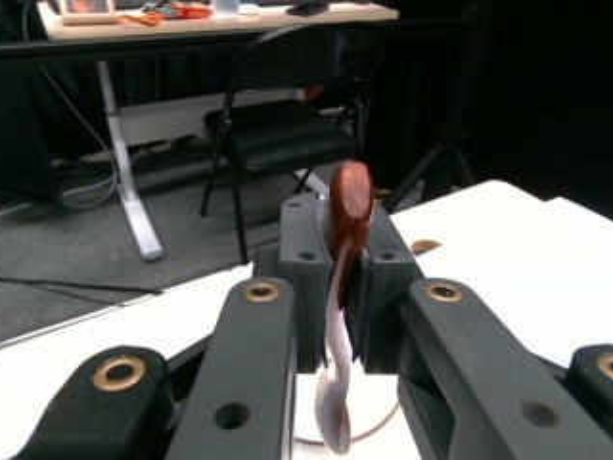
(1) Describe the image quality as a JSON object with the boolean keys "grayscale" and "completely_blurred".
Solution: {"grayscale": false, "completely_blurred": false}
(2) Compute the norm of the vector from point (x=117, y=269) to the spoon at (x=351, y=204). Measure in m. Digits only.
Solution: 1.45
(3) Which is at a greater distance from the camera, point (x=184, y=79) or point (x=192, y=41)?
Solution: point (x=184, y=79)
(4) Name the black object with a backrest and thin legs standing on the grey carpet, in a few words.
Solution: a folding chair
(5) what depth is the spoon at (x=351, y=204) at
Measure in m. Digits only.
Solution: 0.09
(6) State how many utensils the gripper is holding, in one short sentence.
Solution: The gripper is holding one utensil.
